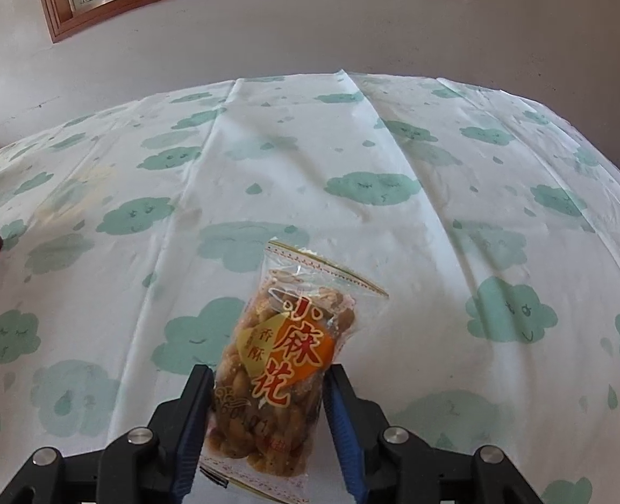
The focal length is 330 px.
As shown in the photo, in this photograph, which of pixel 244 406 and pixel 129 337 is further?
pixel 129 337

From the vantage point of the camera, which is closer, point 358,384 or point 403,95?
point 358,384

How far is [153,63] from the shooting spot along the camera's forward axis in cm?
96.2

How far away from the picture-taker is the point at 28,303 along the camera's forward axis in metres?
0.164

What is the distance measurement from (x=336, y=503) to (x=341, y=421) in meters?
0.045

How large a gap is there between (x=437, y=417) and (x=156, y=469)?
4.36 inches

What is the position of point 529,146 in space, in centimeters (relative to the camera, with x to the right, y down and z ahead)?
(26.1, -12.9, 31.3)

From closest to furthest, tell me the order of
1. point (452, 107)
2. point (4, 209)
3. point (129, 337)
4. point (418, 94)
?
point (129, 337)
point (4, 209)
point (452, 107)
point (418, 94)

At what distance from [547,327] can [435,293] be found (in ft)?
0.238

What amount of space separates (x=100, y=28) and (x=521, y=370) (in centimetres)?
141.3

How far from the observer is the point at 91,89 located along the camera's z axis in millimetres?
982

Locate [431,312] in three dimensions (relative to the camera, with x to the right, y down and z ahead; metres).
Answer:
(0.062, 0.029, 0.158)

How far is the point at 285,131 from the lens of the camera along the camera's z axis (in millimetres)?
313

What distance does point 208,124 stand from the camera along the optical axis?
0.343 m

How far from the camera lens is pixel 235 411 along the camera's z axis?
0.304 feet

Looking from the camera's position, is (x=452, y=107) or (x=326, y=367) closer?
(x=326, y=367)

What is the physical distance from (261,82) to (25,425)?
509 mm

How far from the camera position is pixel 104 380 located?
13.0cm

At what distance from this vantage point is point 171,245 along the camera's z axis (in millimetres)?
197

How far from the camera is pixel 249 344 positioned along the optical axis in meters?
0.105

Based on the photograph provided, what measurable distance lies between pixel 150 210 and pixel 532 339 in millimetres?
263

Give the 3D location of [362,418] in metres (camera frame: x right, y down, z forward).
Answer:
(0.015, 0.043, 0.079)

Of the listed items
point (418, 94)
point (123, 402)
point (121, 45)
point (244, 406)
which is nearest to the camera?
point (244, 406)
